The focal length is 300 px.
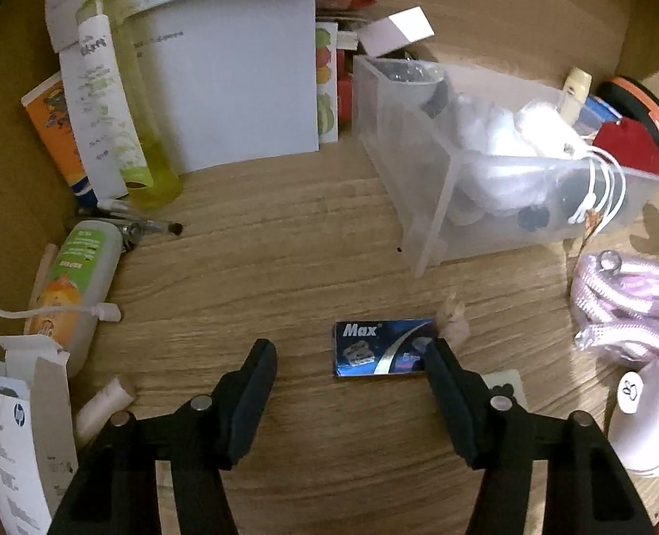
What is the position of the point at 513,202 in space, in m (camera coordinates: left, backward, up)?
(-0.089, -0.123, 0.032)

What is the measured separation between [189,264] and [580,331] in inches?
9.36

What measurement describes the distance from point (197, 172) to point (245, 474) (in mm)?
226

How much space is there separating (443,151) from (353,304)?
8.4 cm

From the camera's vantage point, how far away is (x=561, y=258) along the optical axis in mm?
162

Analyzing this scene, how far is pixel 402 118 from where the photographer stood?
0.135m

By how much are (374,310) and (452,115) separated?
0.103 meters

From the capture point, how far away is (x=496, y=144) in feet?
0.417

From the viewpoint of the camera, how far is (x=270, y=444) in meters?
0.108

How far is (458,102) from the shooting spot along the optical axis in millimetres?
110

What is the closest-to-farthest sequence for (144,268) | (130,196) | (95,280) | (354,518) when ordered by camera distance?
1. (354,518)
2. (95,280)
3. (144,268)
4. (130,196)

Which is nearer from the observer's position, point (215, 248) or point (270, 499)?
point (270, 499)

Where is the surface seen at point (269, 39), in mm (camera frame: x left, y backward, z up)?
(45, -157, 155)

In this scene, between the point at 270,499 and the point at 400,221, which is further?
the point at 400,221

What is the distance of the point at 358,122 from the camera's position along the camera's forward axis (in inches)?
8.73

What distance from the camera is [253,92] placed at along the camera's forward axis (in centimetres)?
18.8

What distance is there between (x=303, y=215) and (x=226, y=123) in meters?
0.103

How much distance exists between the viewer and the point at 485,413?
67 mm

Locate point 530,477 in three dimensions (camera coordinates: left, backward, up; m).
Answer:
(-0.043, -0.041, -0.046)

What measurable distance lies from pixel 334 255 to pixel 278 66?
142 mm

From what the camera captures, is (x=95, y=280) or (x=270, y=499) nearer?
(x=270, y=499)

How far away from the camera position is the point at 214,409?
0.235 ft

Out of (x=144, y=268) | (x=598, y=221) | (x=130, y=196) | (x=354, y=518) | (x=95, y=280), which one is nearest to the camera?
(x=354, y=518)
